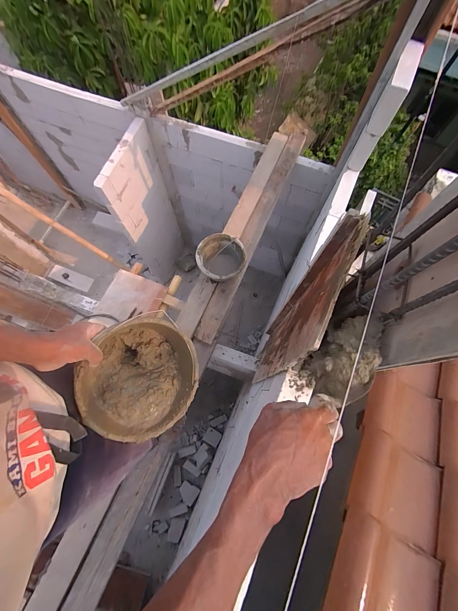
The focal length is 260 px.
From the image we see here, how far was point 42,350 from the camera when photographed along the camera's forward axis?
425 mm

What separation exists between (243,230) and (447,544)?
153.8 cm

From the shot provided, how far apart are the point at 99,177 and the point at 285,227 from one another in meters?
1.62

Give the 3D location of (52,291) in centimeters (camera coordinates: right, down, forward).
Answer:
(-104.0, -8.2, 153.5)

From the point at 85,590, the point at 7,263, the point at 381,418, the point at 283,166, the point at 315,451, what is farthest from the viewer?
the point at 283,166

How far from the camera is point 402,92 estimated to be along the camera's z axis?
980 mm

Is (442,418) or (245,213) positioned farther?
(245,213)

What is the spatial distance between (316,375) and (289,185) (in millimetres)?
2024

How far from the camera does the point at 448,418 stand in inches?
39.67

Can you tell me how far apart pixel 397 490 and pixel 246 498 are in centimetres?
89.0

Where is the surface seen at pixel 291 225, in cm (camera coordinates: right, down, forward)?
(58.3, -75.4, 245.4)

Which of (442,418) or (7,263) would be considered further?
(7,263)

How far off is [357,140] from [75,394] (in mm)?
1545

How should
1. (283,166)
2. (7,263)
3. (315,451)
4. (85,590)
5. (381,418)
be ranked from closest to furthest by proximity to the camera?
(315,451) → (381,418) → (85,590) → (7,263) → (283,166)

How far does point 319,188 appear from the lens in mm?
1974

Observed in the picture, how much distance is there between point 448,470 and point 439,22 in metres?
1.63

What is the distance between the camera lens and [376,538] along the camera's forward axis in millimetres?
727

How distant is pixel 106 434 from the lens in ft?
1.69

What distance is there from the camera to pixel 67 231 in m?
2.40

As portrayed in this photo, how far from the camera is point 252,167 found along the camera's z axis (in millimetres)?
2064

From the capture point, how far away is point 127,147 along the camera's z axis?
1.93 m

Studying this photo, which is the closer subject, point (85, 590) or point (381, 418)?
point (381, 418)

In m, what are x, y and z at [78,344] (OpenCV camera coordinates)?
(-0.261, 0.068, 0.453)
